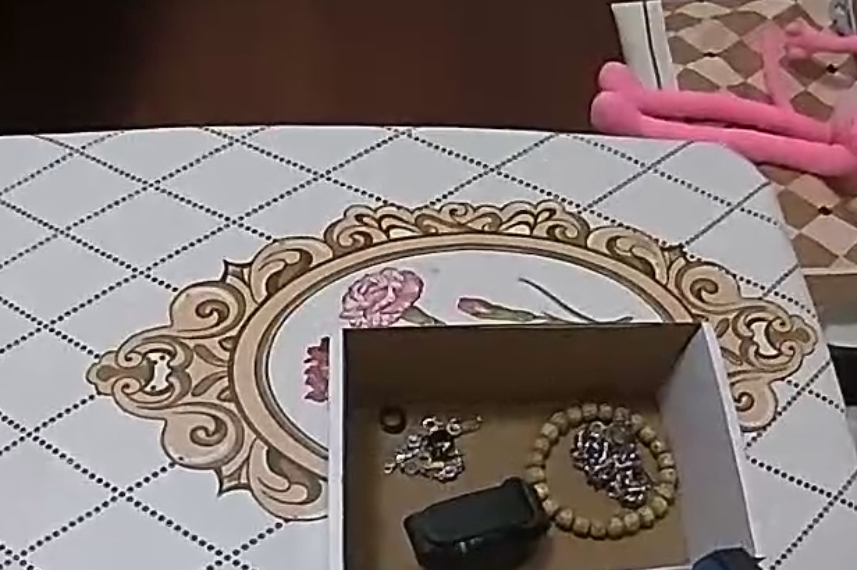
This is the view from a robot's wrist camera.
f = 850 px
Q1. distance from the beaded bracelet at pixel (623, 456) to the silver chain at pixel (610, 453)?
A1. approximately 7 millimetres

